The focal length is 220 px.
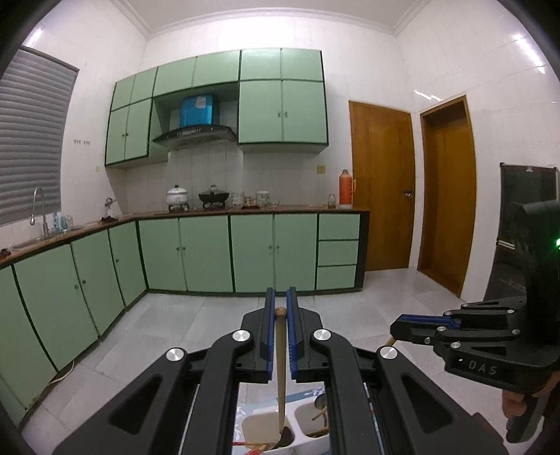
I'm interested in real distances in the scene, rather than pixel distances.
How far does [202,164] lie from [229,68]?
1.08m

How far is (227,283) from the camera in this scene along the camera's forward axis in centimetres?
187.7

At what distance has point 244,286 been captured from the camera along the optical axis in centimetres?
188.7

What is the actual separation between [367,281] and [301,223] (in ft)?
3.46

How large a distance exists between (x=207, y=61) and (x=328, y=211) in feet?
6.24

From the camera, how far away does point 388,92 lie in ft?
6.56

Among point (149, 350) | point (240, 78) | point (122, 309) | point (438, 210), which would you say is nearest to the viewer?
point (149, 350)

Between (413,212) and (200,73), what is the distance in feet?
9.49

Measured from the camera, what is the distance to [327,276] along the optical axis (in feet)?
6.17

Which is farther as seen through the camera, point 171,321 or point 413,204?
point 413,204

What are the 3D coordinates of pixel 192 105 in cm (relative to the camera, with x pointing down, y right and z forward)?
(-133.5, -88.6, 172.7)

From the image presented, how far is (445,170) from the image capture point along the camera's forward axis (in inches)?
74.77

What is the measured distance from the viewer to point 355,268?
6.146 feet

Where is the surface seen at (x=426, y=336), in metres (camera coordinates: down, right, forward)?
(0.074, 0.110, 0.121)

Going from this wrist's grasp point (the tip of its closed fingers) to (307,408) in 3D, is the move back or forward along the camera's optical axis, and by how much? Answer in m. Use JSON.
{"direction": "forward", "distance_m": 0.126}

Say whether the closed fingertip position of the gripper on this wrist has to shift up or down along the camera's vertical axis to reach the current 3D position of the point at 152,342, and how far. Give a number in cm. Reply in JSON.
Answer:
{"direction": "down", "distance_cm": 68.6}

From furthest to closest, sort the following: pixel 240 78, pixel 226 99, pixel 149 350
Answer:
pixel 226 99, pixel 240 78, pixel 149 350

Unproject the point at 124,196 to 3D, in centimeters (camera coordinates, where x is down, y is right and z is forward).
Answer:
(-51.7, -193.8, 211.1)

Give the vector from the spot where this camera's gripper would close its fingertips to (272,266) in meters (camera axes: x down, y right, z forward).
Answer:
(0.212, -0.065, 1.717)

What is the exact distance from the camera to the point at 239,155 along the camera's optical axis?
2150 millimetres

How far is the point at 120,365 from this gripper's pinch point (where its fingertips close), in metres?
1.44

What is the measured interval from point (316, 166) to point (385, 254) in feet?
4.48

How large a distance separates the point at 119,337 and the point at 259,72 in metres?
2.51

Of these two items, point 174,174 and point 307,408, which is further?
point 174,174

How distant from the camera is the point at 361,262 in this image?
1859 millimetres

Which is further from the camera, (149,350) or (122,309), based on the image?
(122,309)

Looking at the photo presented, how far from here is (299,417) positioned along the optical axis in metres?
0.24
